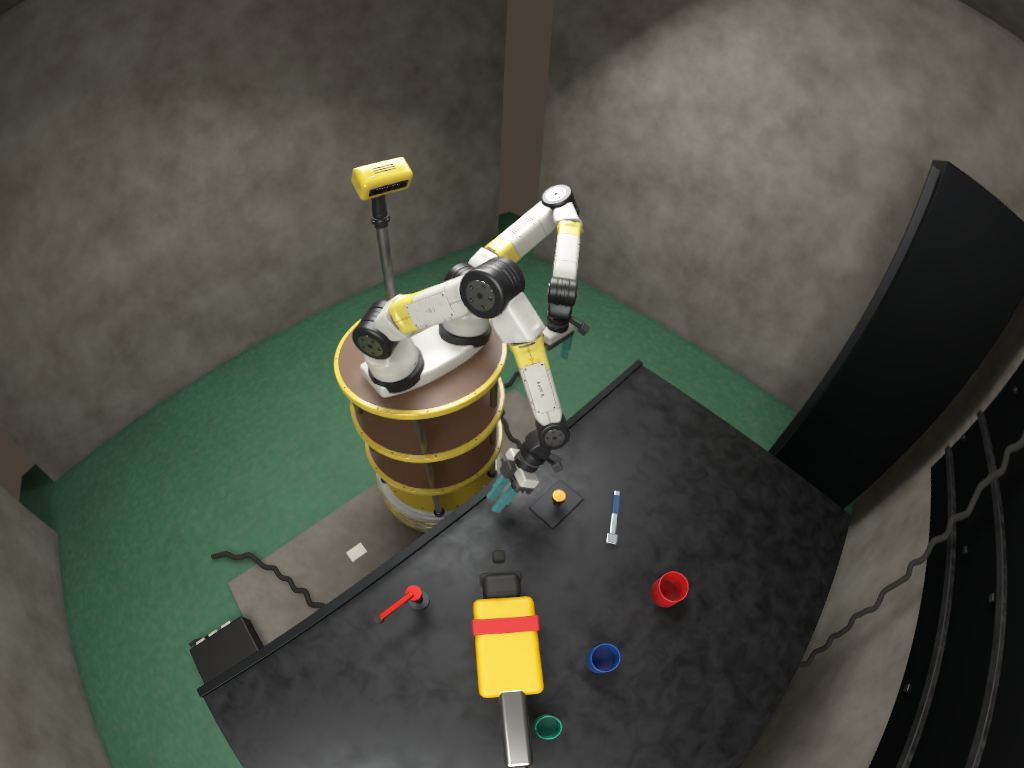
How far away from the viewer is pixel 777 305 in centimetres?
213.9

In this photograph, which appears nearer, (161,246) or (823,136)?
(823,136)

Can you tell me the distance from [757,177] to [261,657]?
305.6cm

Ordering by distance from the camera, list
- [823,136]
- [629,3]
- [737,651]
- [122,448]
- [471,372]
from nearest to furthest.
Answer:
1. [737,651]
2. [471,372]
3. [823,136]
4. [629,3]
5. [122,448]

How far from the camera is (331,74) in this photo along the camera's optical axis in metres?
1.82

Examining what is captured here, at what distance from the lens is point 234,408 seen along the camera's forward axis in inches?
84.54

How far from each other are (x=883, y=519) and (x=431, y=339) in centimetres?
239.9

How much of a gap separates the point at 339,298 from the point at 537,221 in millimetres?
2401

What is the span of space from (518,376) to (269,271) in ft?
6.37

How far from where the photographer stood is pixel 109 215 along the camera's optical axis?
1.27 metres

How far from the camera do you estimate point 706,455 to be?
3.780 ft

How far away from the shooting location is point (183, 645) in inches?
43.59

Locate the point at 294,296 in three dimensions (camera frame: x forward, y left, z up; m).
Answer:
(2.645, 1.667, 0.671)

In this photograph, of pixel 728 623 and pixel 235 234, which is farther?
pixel 235 234

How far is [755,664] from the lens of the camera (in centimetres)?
68.4

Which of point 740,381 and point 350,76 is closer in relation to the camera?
point 350,76

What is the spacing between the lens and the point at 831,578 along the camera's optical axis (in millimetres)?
820

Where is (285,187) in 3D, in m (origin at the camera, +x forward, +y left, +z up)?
(2.112, 1.527, 1.324)

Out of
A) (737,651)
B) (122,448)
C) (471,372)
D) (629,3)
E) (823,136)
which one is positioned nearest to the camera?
(737,651)

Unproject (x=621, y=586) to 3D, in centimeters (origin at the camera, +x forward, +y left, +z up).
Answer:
(86.5, -27.3, -50.5)

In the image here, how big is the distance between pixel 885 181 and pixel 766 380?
64.38 inches

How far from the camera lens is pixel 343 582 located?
4.912 feet

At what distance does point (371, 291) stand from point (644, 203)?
7.452ft
